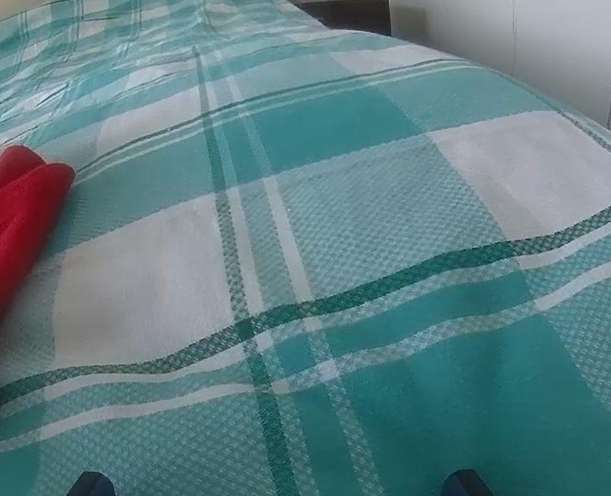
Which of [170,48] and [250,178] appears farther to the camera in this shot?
[170,48]

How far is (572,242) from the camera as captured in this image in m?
0.140

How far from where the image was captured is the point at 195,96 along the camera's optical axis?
1.009 ft

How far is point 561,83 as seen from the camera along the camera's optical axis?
0.967 m

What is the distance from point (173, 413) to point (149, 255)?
0.076 m

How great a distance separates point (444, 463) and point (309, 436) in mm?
34

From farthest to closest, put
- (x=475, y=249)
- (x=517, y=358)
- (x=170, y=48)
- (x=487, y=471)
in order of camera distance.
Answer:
(x=170, y=48) → (x=475, y=249) → (x=517, y=358) → (x=487, y=471)

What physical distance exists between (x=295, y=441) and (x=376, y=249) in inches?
2.80

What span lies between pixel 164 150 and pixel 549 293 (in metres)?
0.203

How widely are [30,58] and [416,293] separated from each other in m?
1.278

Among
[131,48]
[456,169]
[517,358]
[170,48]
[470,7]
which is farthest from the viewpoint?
[470,7]

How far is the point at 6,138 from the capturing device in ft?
1.342

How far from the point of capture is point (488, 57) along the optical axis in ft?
4.043

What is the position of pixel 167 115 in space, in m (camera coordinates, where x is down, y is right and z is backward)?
(-0.091, -0.088, -0.290)

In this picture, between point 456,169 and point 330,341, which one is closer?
point 330,341

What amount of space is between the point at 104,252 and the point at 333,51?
0.247 m

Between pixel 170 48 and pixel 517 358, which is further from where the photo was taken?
pixel 170 48

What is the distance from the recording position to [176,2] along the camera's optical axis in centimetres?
112.4

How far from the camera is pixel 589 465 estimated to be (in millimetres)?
82

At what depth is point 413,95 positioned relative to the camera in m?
0.237

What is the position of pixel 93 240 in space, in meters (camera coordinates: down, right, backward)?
(-0.006, -0.094, -0.193)

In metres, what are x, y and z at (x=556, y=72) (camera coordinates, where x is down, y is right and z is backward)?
(-0.467, 0.613, -0.969)

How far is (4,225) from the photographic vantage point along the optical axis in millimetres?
189
